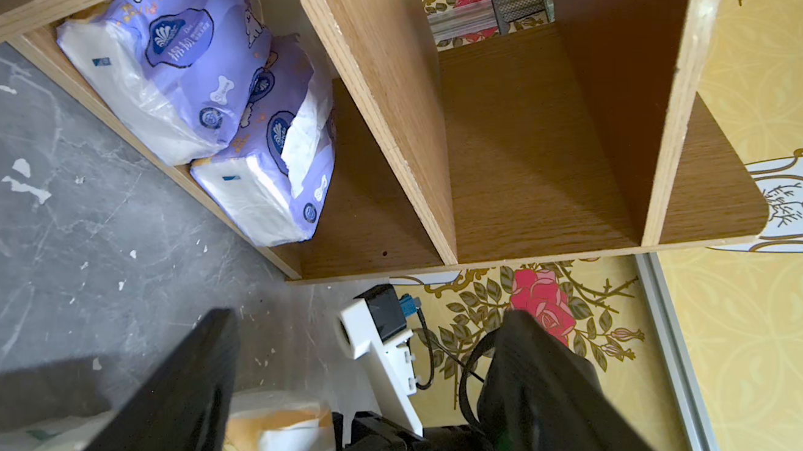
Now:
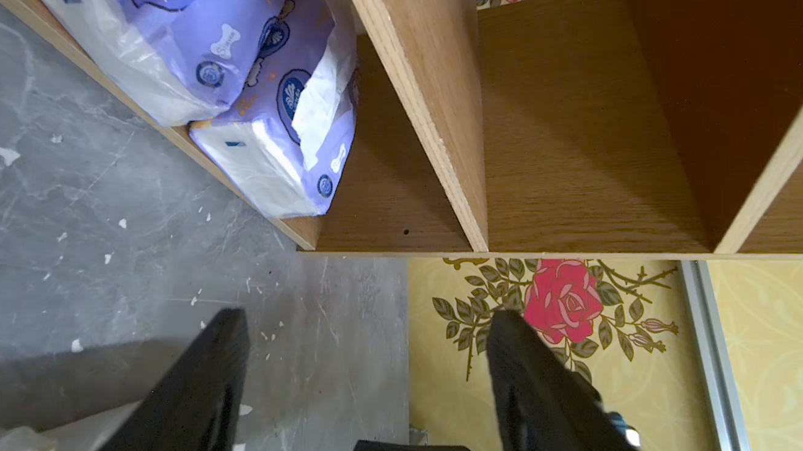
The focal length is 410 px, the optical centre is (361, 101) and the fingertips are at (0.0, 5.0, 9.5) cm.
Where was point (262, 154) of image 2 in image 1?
[255, 185]
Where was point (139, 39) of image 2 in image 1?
[156, 92]
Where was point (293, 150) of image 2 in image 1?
[282, 180]
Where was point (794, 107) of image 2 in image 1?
[662, 118]
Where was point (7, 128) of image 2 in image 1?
[41, 172]
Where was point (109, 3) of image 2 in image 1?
[132, 64]
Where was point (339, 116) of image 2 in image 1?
[320, 149]
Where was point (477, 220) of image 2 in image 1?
[445, 233]
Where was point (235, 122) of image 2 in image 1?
[231, 159]
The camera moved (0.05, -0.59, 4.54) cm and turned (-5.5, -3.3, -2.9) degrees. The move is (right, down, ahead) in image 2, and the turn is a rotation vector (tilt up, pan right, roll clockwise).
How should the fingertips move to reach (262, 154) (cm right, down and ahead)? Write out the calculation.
Match in image 1: (255, 185)
Lens distortion: small
Without the rotation = (255, 185) rotated by (5.5, 3.3, 2.9) degrees = (278, 139)
Shift in x = 278 - 262 = 16 px
Pixels from centre = 278 - 361 = -83 px
Depth = (focal length · move right - pixels from centre · move ahead) / shift = (410 · 0.05 - (-83) · 4.54) / 16 = (20.5 - (-376.82)) / 16 = 397.32 / 16 = 24.8 cm
Right of the camera ≈ -6.0 cm
Down from the camera ≈ 3.0 cm
From the fingertips = (right, down, depth) - fingertips = (-6.0, 3.0, 24.8) - (0.0, 5.0, 9.5) = (-6.0, -2.0, 15.3) cm
Would closing now pinch that exact spot? no
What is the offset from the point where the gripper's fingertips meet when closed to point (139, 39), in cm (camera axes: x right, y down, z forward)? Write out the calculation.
Match in image 1: (156, 92)
Lens distortion: small
Without the rotation = (156, 92) rotated by (5.5, 3.3, 2.9) degrees = (185, 44)
Shift in x = 185 - 139 = 46 px
Pixels from centre = 185 - 361 = -176 px
Depth = (focal length · move right - pixels from centre · move ahead) / shift = (410 · 0.05 - (-176) · 4.54) / 46 = (20.5 - (-799.04)) / 46 = 819.54 / 46 = 17.8 cm
Right of the camera ≈ -9.6 cm
Down from the camera ≈ -2.5 cm
From the fingertips = (right, down, depth) - fingertips = (-9.6, -2.5, 17.8) - (0.0, 5.0, 9.5) = (-9.6, -7.5, 8.3) cm
Would closing now pinch that exact spot? no
